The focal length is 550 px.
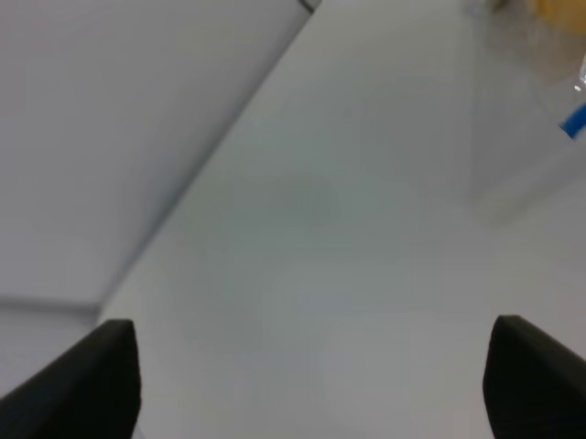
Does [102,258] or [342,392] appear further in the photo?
[102,258]

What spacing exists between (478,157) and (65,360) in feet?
1.090

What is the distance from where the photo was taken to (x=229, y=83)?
58.8 cm

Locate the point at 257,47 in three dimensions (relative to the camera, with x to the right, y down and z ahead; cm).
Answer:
(-4.2, -18.2, 57.8)

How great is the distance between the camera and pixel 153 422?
0.511 meters

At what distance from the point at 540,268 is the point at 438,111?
0.136 m

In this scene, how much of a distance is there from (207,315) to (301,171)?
154mm

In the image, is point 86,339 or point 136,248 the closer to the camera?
point 86,339

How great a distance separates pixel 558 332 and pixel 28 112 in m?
0.454

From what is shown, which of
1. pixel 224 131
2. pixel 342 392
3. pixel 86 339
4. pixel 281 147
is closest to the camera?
pixel 86 339

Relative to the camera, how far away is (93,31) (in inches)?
18.94

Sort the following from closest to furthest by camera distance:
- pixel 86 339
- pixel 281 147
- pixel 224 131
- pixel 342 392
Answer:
pixel 86 339
pixel 342 392
pixel 281 147
pixel 224 131

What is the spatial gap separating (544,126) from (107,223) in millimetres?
455

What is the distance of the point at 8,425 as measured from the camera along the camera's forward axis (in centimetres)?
8.1

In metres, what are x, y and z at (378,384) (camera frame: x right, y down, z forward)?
(0.056, 0.112, 0.386)

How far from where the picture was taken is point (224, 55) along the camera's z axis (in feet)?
1.856

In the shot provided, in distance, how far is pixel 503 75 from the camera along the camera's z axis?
38.5 cm

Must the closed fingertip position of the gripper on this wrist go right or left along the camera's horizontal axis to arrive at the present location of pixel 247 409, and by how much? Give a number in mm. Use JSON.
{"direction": "left", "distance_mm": 44}

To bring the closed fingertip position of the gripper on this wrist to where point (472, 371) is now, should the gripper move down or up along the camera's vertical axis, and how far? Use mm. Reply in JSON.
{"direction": "down", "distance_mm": 63}

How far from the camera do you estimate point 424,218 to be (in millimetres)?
394

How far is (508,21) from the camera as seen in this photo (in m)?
0.392

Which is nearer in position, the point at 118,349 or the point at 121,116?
the point at 118,349

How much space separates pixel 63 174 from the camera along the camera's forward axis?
1.812 feet

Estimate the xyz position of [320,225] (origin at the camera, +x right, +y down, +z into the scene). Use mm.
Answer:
(18, 2, 447)

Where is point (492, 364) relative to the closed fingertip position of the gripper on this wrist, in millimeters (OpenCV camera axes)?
(38, 0, -4)

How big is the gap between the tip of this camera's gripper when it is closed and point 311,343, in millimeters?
309

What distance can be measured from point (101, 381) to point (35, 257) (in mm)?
550
